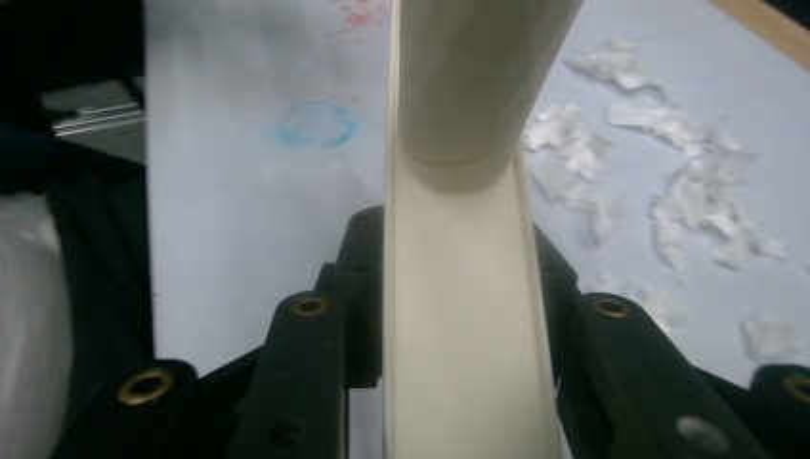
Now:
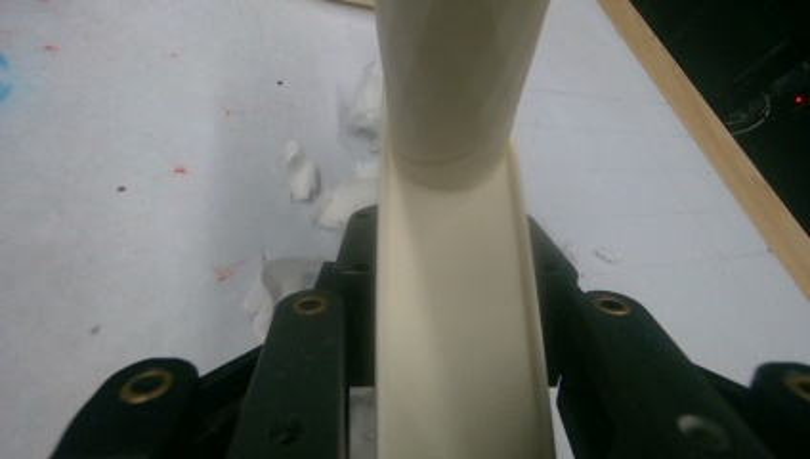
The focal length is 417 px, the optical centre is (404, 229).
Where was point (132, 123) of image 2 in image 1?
hidden
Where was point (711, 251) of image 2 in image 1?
[797, 115]
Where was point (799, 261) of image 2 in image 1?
out of view
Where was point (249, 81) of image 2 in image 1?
hidden
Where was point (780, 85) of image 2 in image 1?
out of view
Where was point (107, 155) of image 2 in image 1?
hidden
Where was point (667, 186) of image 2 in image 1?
[748, 79]
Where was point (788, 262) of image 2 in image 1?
out of view
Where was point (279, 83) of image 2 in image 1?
hidden
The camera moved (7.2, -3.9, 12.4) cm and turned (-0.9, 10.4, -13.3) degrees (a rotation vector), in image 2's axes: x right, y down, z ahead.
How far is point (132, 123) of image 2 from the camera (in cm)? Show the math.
Match in image 1: hidden, so can't triangulate
Depth by eye ≈ 15.3 cm
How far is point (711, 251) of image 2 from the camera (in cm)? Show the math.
Match in image 1: (797, 115)
Lens distortion: small
Corrected for the turn = (797, 115) rotated by (0.9, -10.4, 13.3) degrees = (688, 197)
Disparity in y = 197 − 251 = -54 px
Pixels from centre = 197 − 229 = -32 px
Depth = (focal length × move down − pixels from centre × move ahead) / disparity = (417 × (-3.9) − (-32) × 12.4) / (-54) = (-1626.3 − (-396.8)) / (-54) = -1229.5 / (-54) = 22.8 cm
